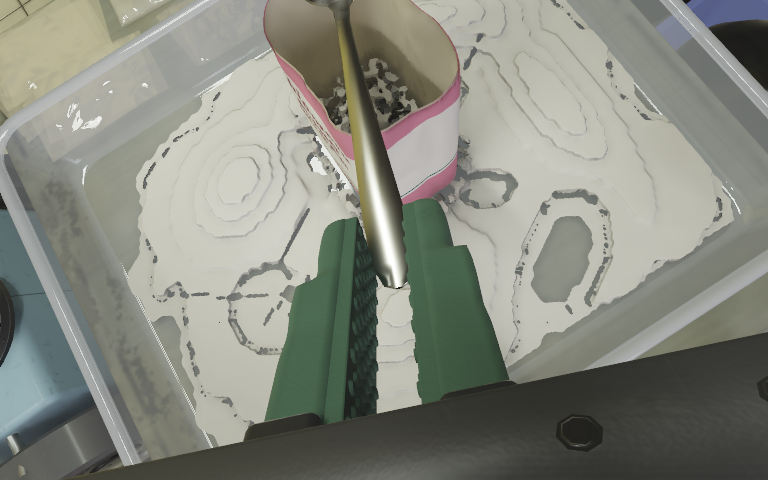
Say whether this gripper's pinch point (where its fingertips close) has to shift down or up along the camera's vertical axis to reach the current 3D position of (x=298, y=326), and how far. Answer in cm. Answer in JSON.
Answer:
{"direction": "down", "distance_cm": 1.8}

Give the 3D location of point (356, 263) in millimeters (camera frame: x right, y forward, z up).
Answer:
(-7, 129, -6)

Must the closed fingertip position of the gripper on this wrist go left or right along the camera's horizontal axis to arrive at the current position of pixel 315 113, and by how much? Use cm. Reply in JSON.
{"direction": "left", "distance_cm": 3.4}

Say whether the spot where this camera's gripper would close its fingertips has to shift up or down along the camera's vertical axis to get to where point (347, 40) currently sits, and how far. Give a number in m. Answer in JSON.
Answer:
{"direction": "up", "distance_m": 0.065}

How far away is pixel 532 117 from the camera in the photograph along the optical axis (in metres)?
0.360

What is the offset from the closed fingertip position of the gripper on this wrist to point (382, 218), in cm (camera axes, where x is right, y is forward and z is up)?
(-0.2, 0.0, 0.6)

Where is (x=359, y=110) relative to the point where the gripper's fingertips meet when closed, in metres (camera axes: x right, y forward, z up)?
(-0.009, 0.011, 0.040)

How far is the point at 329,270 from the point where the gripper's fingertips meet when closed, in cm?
3.2

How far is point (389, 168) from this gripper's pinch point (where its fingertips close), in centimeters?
2.2

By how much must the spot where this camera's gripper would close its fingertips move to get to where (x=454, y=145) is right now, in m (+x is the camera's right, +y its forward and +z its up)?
(0.038, 0.143, 0.052)

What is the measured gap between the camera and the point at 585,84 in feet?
1.193

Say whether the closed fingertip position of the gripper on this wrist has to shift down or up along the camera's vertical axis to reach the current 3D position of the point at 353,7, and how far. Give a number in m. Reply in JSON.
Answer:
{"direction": "up", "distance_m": 0.126}

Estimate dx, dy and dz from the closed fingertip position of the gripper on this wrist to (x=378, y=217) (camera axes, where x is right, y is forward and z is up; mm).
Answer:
(-3, 1, 6)

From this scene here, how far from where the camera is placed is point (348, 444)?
0.063m

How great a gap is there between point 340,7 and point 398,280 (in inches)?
3.95

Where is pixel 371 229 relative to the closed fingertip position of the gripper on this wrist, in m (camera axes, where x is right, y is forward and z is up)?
(-0.005, 0.000, 0.003)

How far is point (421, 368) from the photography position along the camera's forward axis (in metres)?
0.090

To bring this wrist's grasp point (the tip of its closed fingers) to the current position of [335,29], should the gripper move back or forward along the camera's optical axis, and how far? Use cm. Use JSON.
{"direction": "forward", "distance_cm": 14.1}
